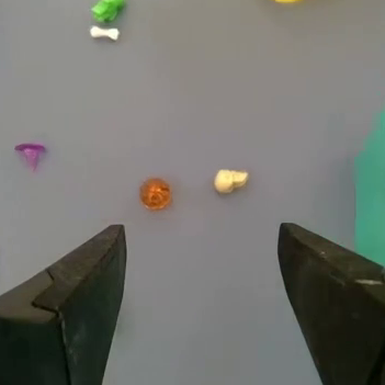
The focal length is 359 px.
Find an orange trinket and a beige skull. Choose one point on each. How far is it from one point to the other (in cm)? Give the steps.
Orange trinket: pixel (154, 193), depth ~ 25.9 cm
Beige skull: pixel (228, 181), depth ~ 25.3 cm
Offset in the image plane ~ 5.3 cm
Depth offset = 25.9 - 25.3 = 0.6 cm
Straight-line distance = sqrt(offset in the image plane**2 + depth offset**2) = sqrt(5.3**2 + 0.6**2) = 5.3 cm
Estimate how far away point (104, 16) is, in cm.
31.5
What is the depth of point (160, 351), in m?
0.234
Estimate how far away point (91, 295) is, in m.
0.074
